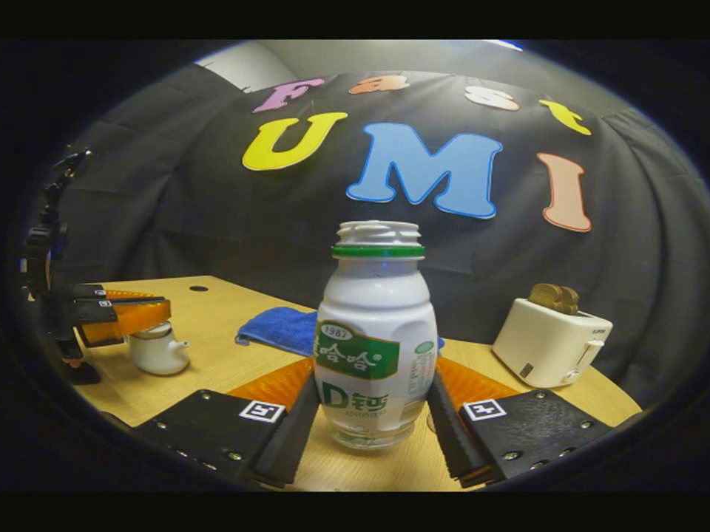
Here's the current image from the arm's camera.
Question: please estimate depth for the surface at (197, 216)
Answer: From the viewpoint of this photo, the surface at (197, 216) is 0.642 metres away.

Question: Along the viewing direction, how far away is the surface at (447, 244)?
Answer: The surface at (447, 244) sits 0.463 metres from the camera.

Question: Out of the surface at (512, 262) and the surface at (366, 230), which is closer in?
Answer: Comparing the surface at (512, 262) with the surface at (366, 230), the nearer to the camera is the surface at (366, 230).

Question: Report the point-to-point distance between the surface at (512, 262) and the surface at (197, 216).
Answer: The estimated distance from the surface at (197, 216) to the surface at (512, 262) is 0.994 metres.

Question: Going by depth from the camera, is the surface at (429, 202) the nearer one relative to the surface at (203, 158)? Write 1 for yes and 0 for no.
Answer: 1

